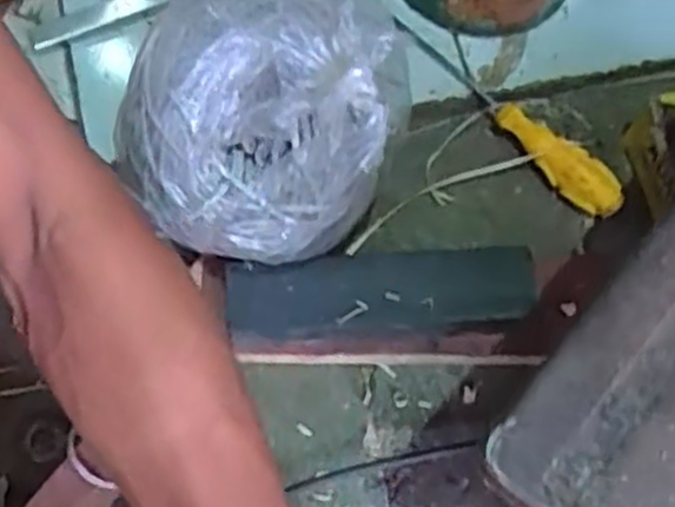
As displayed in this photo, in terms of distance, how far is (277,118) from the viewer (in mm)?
446

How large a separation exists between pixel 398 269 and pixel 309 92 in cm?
15.0

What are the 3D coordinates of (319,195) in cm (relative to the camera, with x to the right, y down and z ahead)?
(-1.1, -3.3, 47.7)

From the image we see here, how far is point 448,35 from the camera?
0.665m

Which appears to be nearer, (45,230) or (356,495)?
(45,230)

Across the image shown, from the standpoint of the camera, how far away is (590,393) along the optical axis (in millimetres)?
321

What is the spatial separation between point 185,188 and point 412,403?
0.698 feet

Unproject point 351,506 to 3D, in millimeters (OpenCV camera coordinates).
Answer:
(9, 160, 529)

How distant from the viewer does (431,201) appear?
0.631m

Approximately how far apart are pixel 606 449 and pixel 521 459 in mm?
32

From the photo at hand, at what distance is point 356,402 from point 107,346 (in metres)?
0.267

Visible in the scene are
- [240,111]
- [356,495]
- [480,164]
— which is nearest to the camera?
[240,111]

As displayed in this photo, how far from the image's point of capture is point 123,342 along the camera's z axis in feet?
1.052

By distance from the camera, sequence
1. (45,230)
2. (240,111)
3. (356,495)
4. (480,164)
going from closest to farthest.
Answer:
(45,230) < (240,111) < (356,495) < (480,164)

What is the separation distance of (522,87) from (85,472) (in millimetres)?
437

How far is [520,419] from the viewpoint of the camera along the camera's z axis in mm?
312

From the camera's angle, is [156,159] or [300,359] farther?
[300,359]

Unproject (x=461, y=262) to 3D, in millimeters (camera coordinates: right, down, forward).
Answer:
(78, 6, 555)

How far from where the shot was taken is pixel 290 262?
0.525 m

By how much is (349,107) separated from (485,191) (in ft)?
0.763

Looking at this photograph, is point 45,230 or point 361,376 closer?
point 45,230

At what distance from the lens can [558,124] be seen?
0.677 metres

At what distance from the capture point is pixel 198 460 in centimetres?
32.8
